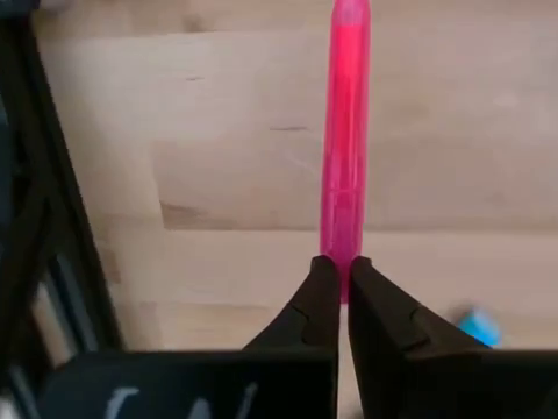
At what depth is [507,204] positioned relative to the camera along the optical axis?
166mm

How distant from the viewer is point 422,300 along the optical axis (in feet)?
0.633

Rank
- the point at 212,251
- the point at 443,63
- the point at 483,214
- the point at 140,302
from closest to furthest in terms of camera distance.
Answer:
the point at 443,63
the point at 483,214
the point at 212,251
the point at 140,302

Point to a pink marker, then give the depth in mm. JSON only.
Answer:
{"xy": [347, 140], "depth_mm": 100}

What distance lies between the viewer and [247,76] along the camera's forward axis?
6.52 inches

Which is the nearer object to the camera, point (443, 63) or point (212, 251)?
point (443, 63)

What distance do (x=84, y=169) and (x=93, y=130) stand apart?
22 mm

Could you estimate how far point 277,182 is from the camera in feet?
0.596

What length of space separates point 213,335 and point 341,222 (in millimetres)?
154

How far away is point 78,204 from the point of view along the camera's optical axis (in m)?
0.201

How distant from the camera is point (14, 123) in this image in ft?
0.560

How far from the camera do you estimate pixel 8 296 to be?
0.528 feet

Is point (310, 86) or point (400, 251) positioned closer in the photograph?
point (310, 86)

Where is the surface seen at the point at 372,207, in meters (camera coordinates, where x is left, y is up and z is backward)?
(-0.045, 0.001, -0.178)

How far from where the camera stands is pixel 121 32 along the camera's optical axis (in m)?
0.168

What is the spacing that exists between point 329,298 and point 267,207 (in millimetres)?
113

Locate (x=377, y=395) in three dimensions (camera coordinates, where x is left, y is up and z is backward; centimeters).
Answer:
(-1.9, -3.6, -7.2)

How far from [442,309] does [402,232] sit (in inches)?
2.00
